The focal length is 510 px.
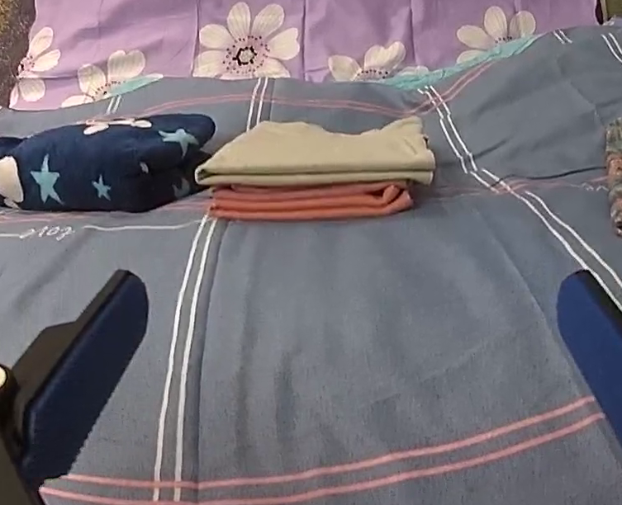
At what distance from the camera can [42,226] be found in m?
0.515

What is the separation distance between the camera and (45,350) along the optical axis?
0.288 ft

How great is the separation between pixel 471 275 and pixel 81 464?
30.5 centimetres

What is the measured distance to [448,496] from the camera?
9.87 inches

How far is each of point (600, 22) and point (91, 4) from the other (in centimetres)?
125.1

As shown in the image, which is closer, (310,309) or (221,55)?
(310,309)

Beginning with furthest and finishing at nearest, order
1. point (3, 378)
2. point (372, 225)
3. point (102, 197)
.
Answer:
1. point (102, 197)
2. point (372, 225)
3. point (3, 378)

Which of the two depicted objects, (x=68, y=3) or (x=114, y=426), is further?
(x=68, y=3)

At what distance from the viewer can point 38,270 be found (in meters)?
0.445

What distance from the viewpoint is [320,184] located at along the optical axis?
474 mm

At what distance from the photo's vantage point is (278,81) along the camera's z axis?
0.856 meters

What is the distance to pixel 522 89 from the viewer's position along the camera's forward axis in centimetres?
69.6

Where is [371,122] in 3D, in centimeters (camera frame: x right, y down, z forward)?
(9.3, -20.1, 76.6)

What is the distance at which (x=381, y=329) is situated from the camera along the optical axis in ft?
1.149

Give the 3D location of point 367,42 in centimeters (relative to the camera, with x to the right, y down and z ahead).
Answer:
(11.9, -45.0, 102.3)

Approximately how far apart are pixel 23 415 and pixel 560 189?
1.678 ft

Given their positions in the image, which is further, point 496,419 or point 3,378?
point 496,419

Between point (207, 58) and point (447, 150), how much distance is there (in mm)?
619

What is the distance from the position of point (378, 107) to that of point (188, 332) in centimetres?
55.8

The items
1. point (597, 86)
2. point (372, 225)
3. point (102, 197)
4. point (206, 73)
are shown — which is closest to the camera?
point (372, 225)

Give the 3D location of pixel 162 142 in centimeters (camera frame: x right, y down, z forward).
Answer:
(-17.5, -12.3, 56.9)

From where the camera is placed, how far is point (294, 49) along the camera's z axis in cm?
103.6

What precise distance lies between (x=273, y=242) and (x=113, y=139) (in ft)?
0.778
